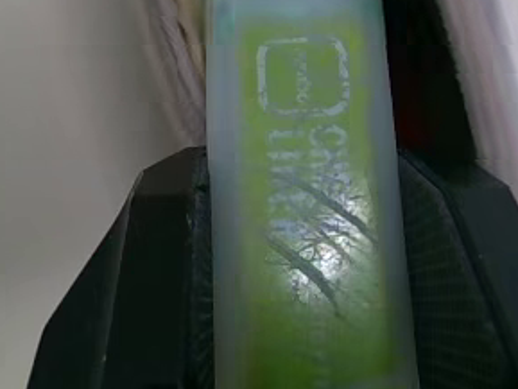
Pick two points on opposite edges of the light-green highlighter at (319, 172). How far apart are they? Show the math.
Real span: about 2.2 cm
Edge pixels: (211, 175), (397, 171)
Span in the image = sqrt((397 - 211)^2 + (175 - 171)^2) = 186 px
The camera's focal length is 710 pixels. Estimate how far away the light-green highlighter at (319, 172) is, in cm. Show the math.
Distance = focal length * real span / span in the image = 710 * 2.2 / 186 = 8.4 cm
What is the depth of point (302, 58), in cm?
8.7
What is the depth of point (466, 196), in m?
0.08
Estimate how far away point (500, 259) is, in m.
0.07
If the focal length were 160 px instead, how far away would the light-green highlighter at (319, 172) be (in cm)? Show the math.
Distance = focal length * real span / span in the image = 160 * 2.2 / 186 = 1.9 cm
